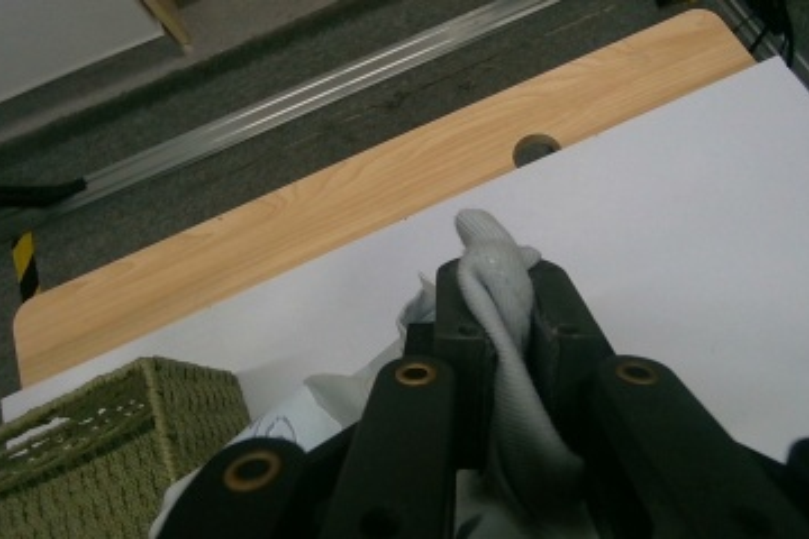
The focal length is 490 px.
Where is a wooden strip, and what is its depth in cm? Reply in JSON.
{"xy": [362, 194], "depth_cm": 48.9}
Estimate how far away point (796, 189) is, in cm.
42.3
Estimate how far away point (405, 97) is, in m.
1.199
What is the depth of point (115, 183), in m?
1.210
